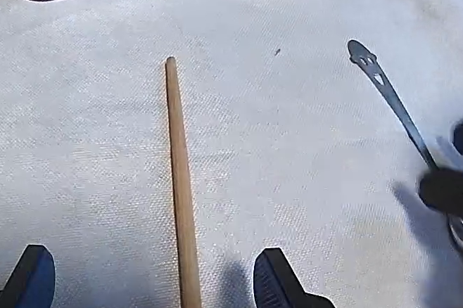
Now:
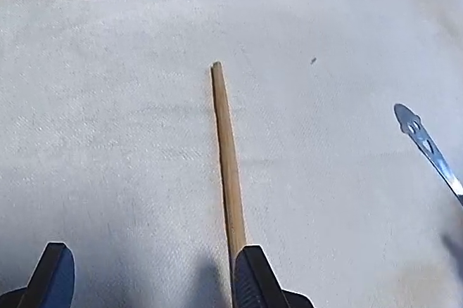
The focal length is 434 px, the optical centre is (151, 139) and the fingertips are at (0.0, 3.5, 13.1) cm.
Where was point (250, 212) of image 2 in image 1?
[201, 207]
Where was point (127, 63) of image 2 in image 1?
[78, 63]
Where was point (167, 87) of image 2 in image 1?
[118, 85]
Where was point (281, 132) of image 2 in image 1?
[238, 125]
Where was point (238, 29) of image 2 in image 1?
[196, 23]
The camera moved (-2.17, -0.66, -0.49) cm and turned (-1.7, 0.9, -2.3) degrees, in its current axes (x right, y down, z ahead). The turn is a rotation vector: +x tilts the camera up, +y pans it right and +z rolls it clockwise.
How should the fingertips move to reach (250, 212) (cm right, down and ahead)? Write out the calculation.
Same point in image 1: (201, 207)
Lens distortion: small
Corrected for the turn = (201, 207) rotated by (1.7, -0.9, 2.3) degrees = (191, 196)
Shift in x = 191 - 250 = -59 px
Pixels from centre = 191 - 151 = 40 px
Depth = (focal length * move right - pixels from centre * move ahead) / shift = (434 * (-2.17) - 40 * (-0.49)) / (-59) = (-941.78 - (-19.6)) / (-59) = -922.18 / (-59) = 15.6 cm
Right of the camera ~ 3.7 cm
Down from the camera ~ 2.7 cm
From the fingertips = (right, down, depth) - fingertips = (3.7, 2.7, 15.6) - (0.0, 3.5, 13.1) = (3.7, -0.8, 2.5) cm
If I closed now, would that point be between the fingertips? no
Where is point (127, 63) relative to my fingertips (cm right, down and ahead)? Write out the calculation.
Same point in image 1: (78, 63)
Lens distortion: small
Corrected for the turn = (78, 63) rotated by (1.7, -0.9, 2.3) degrees = (74, 46)
Shift in x = 74 - 127 = -53 px
Pixels from centre = 74 - 151 = -77 px
Depth = (focal length * move right - pixels from centre * move ahead) / shift = (434 * (-2.17) - (-77) * (-0.49)) / (-53) = (-941.78 - 37.73) / (-53) = -979.51 / (-53) = 18.5 cm
Right of the camera = (x - centre x) * depth / focal length = (127 - 151) * 18.5 / 434 = -1.0 cm
Down from the camera = (y - centre y) * depth / focal length = (63 - 139) * 18.5 / 434 = -3.2 cm
From the fingertips = (right, down, depth) - fingertips = (-1.0, -3.2, 18.5) - (0.0, 3.5, 13.1) = (-1.0, -6.7, 5.4) cm
If I closed now, would that point be between the fingertips? no
